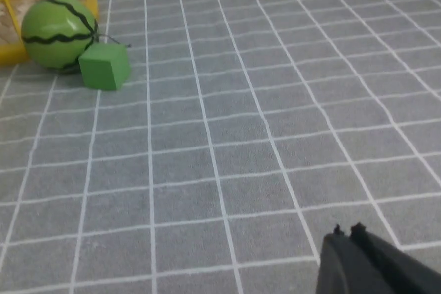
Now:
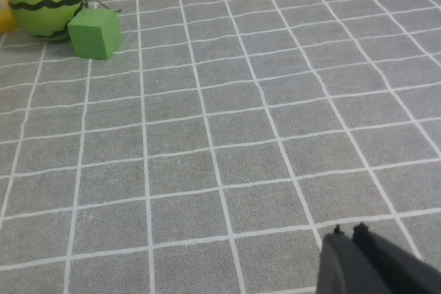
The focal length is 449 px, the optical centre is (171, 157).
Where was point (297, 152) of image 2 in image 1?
[302, 183]
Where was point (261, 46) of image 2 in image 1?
[266, 80]
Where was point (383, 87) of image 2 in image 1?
[387, 121]
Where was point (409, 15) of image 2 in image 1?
[413, 53]
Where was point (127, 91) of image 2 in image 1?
[135, 121]
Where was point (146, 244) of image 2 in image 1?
[150, 272]
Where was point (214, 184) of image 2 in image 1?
[219, 214]
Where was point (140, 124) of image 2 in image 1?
[146, 154]
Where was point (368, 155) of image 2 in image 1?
[372, 188]
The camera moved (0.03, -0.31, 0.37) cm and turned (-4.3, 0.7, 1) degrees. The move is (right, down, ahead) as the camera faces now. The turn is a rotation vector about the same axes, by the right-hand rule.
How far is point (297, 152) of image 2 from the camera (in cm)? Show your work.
Match in image 1: (302, 183)
Lens distortion: small
Corrected for the turn = (302, 183) rotated by (4.3, -0.7, -1) degrees = (296, 147)
Shift in y = 147 - 152 = -5 px, too small to triangulate
Depth by eye ~ 31.1 cm
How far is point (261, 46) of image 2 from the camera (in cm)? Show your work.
Match in image 1: (266, 80)
Lens distortion: small
Corrected for the turn = (266, 80) rotated by (4.3, -0.7, -1) degrees = (260, 43)
Shift in y = 43 - 46 = -3 px, too small to triangulate
Depth by eye ~ 41.4 cm
